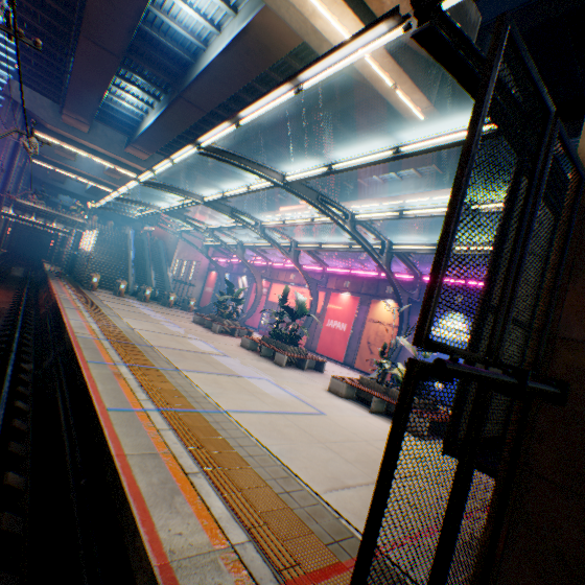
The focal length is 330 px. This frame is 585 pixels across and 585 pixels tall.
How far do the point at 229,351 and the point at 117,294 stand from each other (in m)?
16.5

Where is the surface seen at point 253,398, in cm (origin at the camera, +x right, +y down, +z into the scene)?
(-105, 283, 886)

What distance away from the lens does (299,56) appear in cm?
1779

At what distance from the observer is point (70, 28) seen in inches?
806

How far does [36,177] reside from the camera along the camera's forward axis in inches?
2303

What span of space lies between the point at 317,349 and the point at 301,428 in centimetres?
1571

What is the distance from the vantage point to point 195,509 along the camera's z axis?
3.88 m

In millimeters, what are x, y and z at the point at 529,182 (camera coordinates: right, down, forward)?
(2079, -967, 2967)

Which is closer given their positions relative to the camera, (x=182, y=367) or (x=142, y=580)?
(x=142, y=580)

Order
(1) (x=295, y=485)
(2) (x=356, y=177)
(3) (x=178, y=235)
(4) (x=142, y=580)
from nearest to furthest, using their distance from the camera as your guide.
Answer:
(4) (x=142, y=580) < (1) (x=295, y=485) < (2) (x=356, y=177) < (3) (x=178, y=235)

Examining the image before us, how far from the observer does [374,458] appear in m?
6.96

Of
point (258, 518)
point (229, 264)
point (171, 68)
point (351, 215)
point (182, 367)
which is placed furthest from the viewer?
point (229, 264)

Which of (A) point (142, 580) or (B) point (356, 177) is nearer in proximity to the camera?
(A) point (142, 580)

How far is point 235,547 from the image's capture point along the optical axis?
11.3 feet

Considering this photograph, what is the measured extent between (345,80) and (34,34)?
2051 cm

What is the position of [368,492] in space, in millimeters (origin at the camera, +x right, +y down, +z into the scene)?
(1226, 3250, 5368)

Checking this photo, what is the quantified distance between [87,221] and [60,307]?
86.3ft

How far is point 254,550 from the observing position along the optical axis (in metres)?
3.47

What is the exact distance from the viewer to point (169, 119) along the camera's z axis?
2505 cm

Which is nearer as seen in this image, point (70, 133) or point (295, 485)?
point (295, 485)

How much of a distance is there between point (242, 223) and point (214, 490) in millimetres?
15971

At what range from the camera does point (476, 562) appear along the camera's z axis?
3.38 meters

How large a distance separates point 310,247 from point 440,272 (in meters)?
18.2
